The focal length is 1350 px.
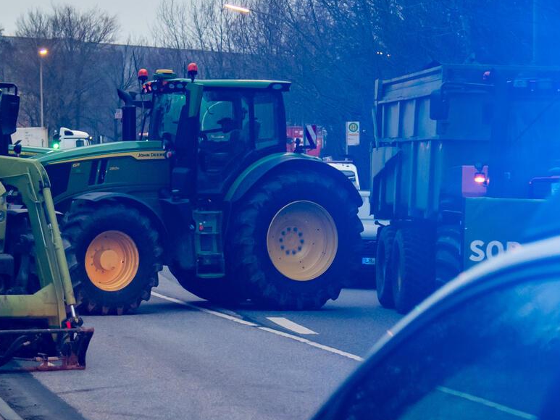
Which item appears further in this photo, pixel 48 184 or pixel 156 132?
pixel 156 132

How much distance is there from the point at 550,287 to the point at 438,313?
0.26 metres

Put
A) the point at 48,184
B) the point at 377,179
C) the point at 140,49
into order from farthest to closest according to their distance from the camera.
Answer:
the point at 140,49
the point at 377,179
the point at 48,184

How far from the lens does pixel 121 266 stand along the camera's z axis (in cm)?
1607

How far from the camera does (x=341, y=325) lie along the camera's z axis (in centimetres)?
1556

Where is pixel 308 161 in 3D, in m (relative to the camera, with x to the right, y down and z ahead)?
(0.36, -0.60, 16.98)

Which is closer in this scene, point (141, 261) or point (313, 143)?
point (141, 261)

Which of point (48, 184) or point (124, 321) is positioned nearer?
point (48, 184)

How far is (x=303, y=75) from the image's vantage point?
46.3 metres

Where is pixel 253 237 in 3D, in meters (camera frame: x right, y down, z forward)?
(-0.32, 0.34, 16.34)

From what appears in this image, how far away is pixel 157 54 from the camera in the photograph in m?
67.8

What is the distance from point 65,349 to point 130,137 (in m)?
7.17

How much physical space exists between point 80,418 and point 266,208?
24.1 feet

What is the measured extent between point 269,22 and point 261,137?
115 feet

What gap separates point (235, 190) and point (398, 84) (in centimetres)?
291

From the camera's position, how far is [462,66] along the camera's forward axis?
15.7m

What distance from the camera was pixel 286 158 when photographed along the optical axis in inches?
663

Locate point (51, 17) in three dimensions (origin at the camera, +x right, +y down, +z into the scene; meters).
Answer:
(-12.10, -10.19, 71.80)

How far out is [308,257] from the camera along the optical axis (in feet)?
55.8

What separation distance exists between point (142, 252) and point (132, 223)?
38 centimetres

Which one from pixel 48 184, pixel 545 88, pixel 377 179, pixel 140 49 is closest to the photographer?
pixel 48 184

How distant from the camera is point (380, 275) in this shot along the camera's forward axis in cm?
1808

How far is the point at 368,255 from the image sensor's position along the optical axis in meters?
20.2
